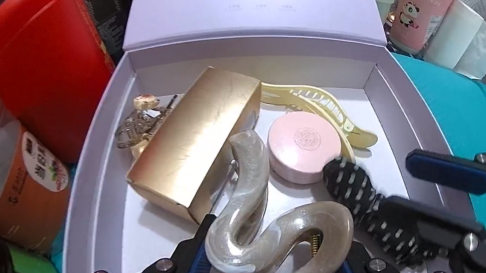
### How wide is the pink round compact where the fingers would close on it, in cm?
4.4 cm

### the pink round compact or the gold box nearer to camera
the gold box

